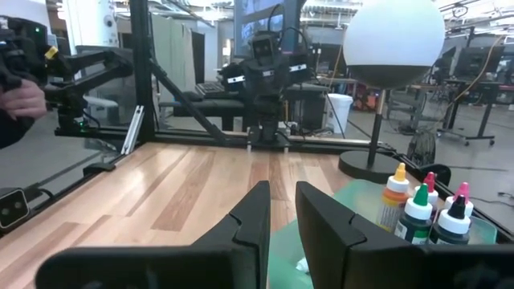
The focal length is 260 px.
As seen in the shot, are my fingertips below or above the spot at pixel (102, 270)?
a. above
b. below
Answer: a. above
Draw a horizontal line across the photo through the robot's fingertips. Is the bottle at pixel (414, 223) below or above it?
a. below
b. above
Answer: a. below
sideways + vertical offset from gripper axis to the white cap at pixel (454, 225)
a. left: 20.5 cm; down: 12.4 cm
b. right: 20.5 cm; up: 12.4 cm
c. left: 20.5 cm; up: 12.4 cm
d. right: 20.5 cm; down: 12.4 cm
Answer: d. right: 20.5 cm; down: 12.4 cm
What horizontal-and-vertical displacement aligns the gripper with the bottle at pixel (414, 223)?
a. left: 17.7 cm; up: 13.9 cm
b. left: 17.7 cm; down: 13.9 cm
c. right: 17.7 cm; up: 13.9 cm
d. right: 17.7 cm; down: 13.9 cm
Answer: d. right: 17.7 cm; down: 13.9 cm
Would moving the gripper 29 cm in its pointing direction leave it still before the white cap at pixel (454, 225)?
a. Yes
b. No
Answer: b. No
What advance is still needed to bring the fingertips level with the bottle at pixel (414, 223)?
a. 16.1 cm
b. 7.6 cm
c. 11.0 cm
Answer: a. 16.1 cm
